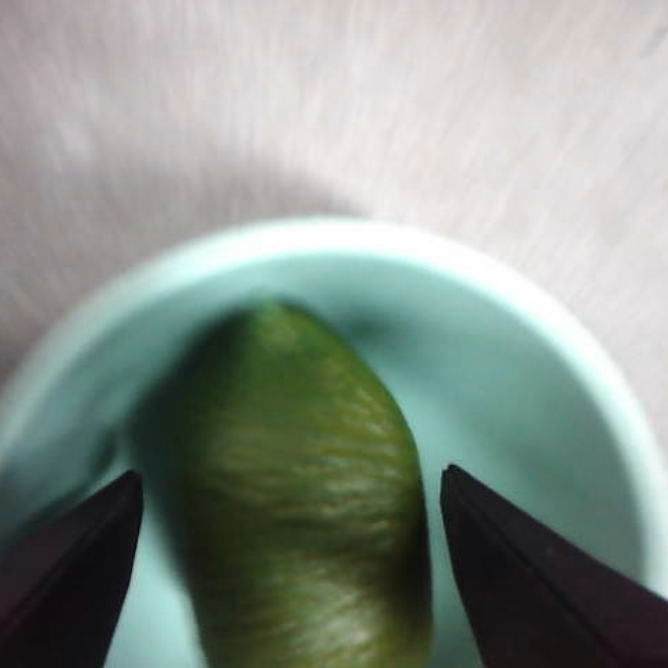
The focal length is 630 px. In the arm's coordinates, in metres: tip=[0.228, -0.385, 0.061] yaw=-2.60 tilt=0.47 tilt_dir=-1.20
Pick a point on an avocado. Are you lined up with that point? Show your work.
Avocado: pixel (298, 487)
Spot straight below the gripper: (299, 486)
Gap right in the picture: about -0.003 m
Gap up in the picture: about 0.002 m
Picture right, in the arm's axes = (cos(yaw), sin(yaw)) = (cos(-2.60), sin(-2.60)) = (-0.857, -0.516)
Picture up, in the arm's axes = (-sin(yaw), cos(yaw)) = (0.516, -0.857)
Move = gap right * picture right + gap up * picture up = -0.003 * (-0.857, -0.516) + 0.002 * (0.516, -0.857) = (0.004, 0.000) m
Goal = tip + move = (0.228, -0.385) + (0.004, 0.000) = (0.232, -0.385) m
Length of the move = sqrt(0.004^2 + 0.000^2) = 0.004 m
Lined up (within 0.02 m)? 0.004 < 0.02, so yes
